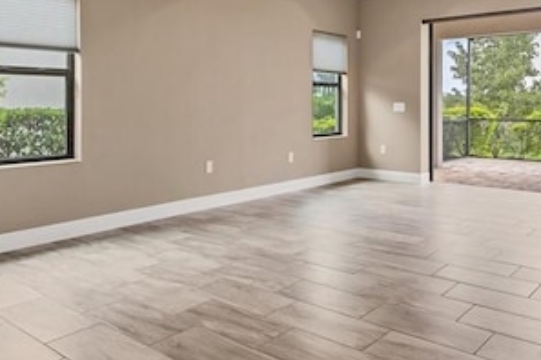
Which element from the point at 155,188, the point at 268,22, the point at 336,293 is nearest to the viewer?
the point at 336,293

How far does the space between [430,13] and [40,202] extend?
5.52 m

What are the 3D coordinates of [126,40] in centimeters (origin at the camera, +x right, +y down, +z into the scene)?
(-134, -132, 474)

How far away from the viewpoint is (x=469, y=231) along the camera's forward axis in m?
4.77

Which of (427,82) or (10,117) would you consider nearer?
(10,117)

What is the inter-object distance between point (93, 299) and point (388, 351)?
5.70 ft

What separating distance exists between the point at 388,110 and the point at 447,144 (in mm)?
3611

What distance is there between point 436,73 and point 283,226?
491cm

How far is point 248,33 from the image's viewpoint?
19.6 feet

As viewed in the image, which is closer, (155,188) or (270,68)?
(155,188)

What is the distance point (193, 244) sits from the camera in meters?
4.36

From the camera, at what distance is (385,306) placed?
3.08 meters

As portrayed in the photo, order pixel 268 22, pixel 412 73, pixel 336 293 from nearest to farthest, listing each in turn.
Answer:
pixel 336 293 → pixel 268 22 → pixel 412 73

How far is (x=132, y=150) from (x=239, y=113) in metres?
1.50

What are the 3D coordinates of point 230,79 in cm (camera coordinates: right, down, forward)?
(-45, -117, 582)

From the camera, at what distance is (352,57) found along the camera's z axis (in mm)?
7740

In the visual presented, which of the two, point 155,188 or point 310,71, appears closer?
point 155,188

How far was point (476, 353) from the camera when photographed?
252 cm

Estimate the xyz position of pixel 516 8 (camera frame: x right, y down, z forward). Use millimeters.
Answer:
(3113, -2186, 6276)

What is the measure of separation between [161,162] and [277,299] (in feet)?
8.07

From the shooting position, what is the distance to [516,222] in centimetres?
512

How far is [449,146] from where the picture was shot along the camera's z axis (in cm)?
1084

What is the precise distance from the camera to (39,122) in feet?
14.4
